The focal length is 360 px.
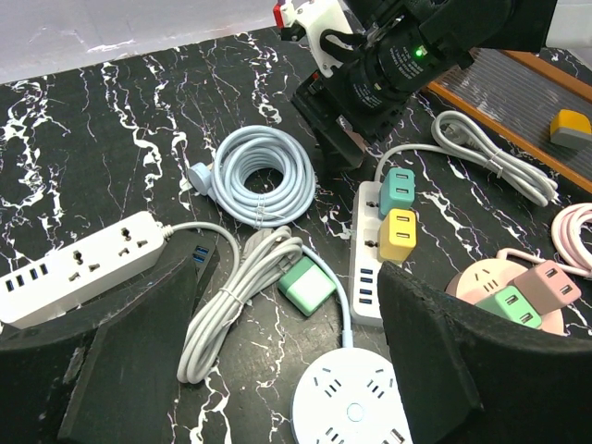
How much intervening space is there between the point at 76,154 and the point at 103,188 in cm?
6.7

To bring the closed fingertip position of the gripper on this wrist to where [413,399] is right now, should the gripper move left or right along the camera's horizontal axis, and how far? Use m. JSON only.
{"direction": "right", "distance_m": 0.038}

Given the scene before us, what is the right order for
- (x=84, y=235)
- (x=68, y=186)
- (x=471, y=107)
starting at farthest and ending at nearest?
(x=471, y=107) → (x=68, y=186) → (x=84, y=235)

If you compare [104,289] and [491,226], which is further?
[491,226]

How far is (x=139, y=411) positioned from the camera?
0.10 meters

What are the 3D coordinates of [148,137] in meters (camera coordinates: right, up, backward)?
(-0.182, 0.113, -0.468)

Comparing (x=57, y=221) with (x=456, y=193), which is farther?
(x=456, y=193)

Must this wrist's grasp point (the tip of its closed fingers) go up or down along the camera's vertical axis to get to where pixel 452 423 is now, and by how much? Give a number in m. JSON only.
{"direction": "down", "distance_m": 0.025}

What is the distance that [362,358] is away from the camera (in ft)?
1.07

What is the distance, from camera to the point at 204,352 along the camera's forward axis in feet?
1.08

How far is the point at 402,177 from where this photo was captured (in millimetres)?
369

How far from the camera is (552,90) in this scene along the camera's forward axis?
0.55 meters

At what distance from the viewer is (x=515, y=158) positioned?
1.443 ft

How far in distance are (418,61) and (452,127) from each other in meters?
0.22

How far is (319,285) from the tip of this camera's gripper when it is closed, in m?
0.22

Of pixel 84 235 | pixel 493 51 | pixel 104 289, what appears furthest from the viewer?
pixel 493 51

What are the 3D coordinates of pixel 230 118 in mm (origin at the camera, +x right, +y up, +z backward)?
(-79, 143, -492)

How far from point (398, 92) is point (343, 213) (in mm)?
155

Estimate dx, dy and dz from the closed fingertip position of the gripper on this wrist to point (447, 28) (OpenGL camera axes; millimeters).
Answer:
(112, 156, -102)

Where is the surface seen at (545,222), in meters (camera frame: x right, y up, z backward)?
(0.317, 0.002, -0.445)

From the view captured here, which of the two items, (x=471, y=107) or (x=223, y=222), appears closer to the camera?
(x=223, y=222)

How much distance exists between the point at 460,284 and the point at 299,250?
0.549ft

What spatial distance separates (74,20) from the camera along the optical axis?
0.50m

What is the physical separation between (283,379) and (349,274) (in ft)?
0.42

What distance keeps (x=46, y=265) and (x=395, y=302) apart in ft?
1.15

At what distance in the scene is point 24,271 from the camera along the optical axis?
1.125 feet

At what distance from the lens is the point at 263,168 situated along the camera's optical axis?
0.46 meters
